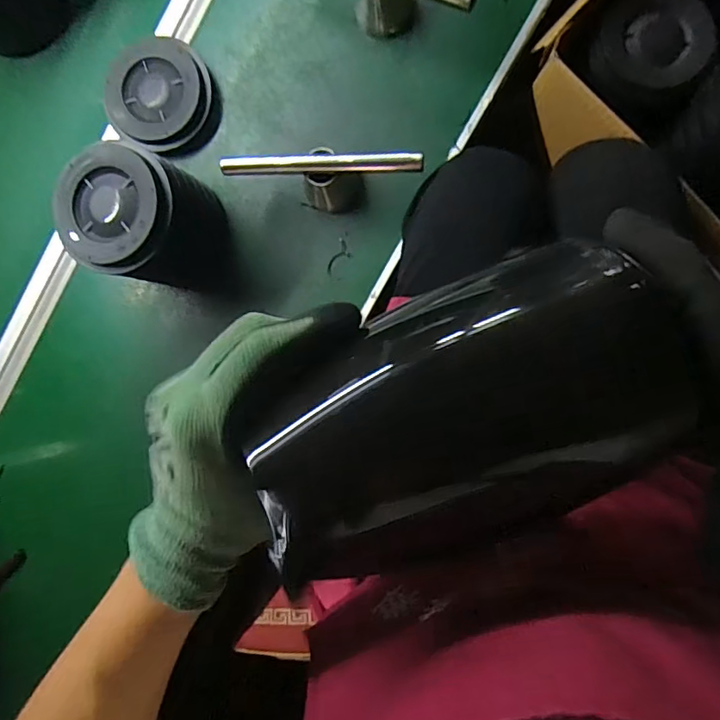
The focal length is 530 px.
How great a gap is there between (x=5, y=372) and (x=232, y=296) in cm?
29.4

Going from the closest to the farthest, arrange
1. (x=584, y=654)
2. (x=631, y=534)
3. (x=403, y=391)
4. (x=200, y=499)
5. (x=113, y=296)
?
1. (x=584, y=654)
2. (x=200, y=499)
3. (x=403, y=391)
4. (x=631, y=534)
5. (x=113, y=296)

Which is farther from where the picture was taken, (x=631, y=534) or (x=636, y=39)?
(x=636, y=39)

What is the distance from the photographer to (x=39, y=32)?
63.9 cm

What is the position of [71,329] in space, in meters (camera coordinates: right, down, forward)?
(-0.346, -0.037, 0.633)

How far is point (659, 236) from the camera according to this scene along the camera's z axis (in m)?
0.249

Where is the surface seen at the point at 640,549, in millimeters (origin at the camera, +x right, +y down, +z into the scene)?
(188, 127, 354)

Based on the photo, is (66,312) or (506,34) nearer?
(506,34)

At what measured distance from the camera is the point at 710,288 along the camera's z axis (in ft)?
0.777

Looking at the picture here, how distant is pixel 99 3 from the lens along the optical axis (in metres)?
0.633

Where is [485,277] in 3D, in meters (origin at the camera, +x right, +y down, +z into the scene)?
(0.064, -0.042, 0.268)

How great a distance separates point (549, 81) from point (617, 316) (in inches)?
15.29

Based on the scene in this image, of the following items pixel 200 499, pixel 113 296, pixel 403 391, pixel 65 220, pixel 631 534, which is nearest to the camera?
pixel 200 499

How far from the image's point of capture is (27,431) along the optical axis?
2.160ft

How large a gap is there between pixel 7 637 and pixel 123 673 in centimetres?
55.9

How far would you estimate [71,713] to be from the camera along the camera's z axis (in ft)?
0.859

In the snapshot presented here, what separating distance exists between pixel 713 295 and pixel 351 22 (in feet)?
1.666

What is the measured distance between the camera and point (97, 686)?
0.840 ft

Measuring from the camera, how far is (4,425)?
0.650 m

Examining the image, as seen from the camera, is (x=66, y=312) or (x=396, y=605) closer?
(x=396, y=605)

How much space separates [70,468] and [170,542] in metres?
0.521

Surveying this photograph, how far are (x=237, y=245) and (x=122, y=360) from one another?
19.6cm

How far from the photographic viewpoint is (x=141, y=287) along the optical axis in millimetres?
607
